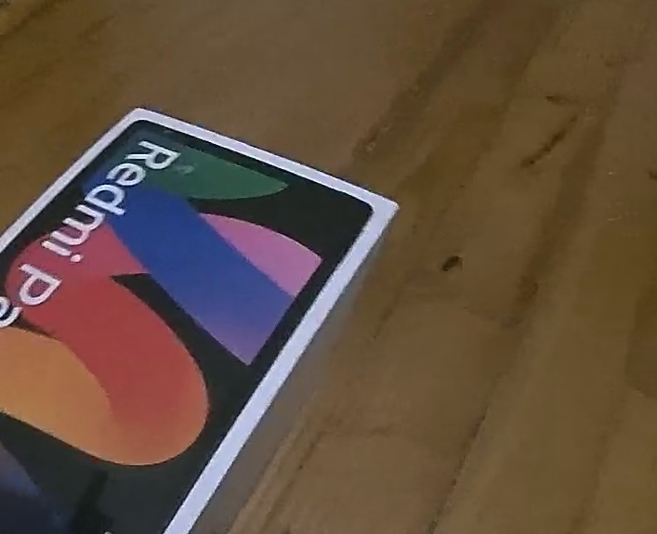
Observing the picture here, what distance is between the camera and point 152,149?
38.4 cm

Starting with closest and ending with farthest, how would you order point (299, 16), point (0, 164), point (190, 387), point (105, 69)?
point (190, 387), point (0, 164), point (105, 69), point (299, 16)

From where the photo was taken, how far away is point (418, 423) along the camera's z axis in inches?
13.42

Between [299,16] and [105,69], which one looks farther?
[299,16]

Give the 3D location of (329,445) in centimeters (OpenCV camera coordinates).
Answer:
(0.0, 8.6, 32.9)

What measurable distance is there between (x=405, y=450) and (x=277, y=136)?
236 millimetres

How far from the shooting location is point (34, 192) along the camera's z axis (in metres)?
0.42

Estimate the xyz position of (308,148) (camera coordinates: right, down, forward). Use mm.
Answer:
(-13, -80, 462)

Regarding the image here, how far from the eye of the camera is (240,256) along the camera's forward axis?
0.34 m

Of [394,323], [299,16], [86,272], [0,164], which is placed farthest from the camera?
[299,16]

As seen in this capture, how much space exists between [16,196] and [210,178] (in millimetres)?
144

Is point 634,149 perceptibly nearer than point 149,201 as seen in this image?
No

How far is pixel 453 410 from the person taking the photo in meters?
0.35

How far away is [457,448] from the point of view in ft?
1.10

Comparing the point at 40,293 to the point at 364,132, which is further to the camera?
the point at 364,132

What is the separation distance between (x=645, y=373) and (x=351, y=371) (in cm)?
17.5

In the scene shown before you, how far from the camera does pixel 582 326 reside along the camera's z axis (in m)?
0.39

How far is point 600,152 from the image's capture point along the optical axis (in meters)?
0.50

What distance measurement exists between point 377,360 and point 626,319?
0.16 m

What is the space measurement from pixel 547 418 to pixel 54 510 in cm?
24.9

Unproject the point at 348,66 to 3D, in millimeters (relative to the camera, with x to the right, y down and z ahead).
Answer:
(15, -158, 528)

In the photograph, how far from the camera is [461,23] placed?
1.940 feet

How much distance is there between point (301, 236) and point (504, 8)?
40.2 cm
